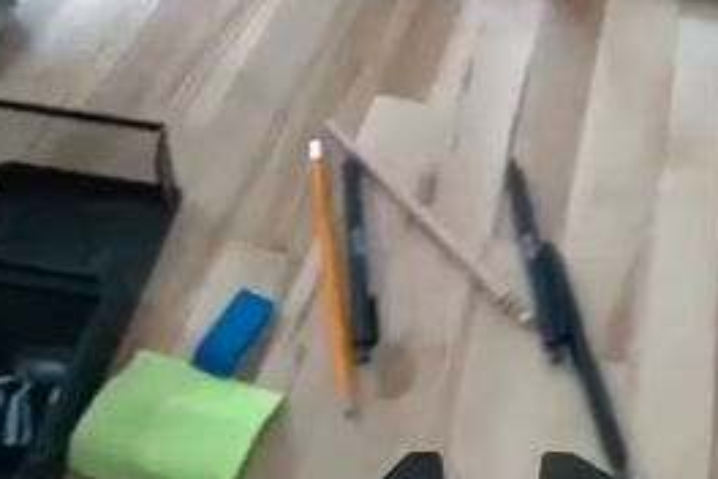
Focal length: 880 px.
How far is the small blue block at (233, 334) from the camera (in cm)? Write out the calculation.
Physical size ≈ 4.8 cm
Endpoints: (206, 371), (262, 297)
Size in pixels = √((262 - 206)² + (371 - 297)²) = 93 px
Depth = focal length · physical size / size in pixels = 880 · 4.8 / 93 = 45.4 cm
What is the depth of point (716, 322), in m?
0.47
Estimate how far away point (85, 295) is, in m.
0.40
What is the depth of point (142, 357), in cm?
42.5
